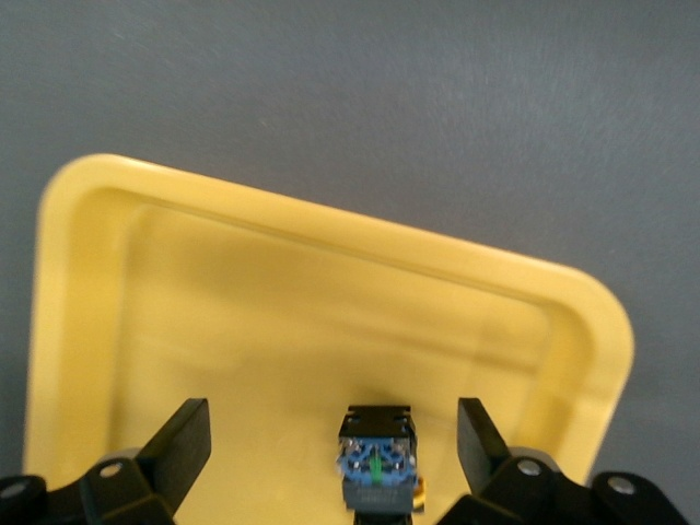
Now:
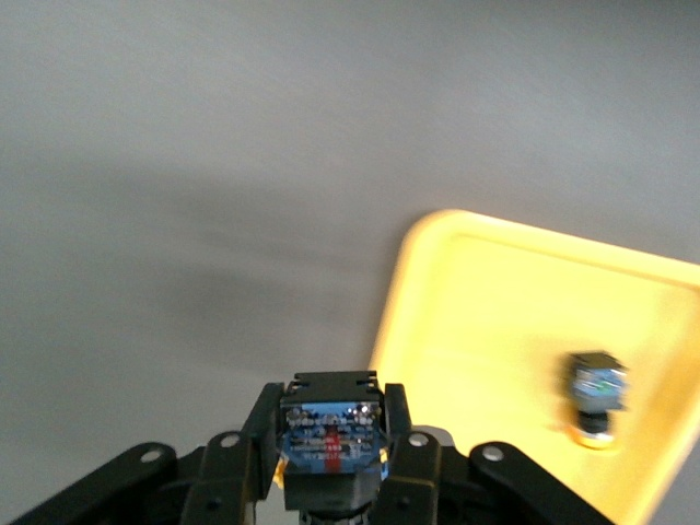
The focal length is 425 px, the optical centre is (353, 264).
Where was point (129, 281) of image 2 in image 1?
out of view
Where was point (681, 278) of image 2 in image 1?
[484, 273]
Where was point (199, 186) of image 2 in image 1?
out of view
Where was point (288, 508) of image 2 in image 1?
out of view
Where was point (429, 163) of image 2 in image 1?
[104, 93]
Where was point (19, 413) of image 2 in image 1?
out of view
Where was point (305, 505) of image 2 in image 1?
moved
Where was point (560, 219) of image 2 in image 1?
[303, 179]
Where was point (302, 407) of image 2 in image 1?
moved
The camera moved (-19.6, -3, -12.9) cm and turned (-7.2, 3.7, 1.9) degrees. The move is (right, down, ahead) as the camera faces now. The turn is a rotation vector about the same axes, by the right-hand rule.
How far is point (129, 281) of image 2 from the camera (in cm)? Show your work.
In image 1: out of view, so can't triangulate
Estimated depth ~ 36.8 cm
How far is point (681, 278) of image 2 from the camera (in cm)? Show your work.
In image 1: (484, 273)
Lens distortion: small
Corrected for the turn = (484, 273) rotated by (7.2, -3.7, -1.9) degrees = (454, 216)
Parallax in x = 454 - 681 = -227 px
Pixels from centre = 454 - 353 = 101 px
Depth = (focal length * move right - pixels from centre * move ahead) / parallax = (425 * (-19.6) - 101 * (-12.9)) / (-227) = (-8330 - (-1302.9)) / (-227) = -7027.1 / (-227) = 31.0 cm
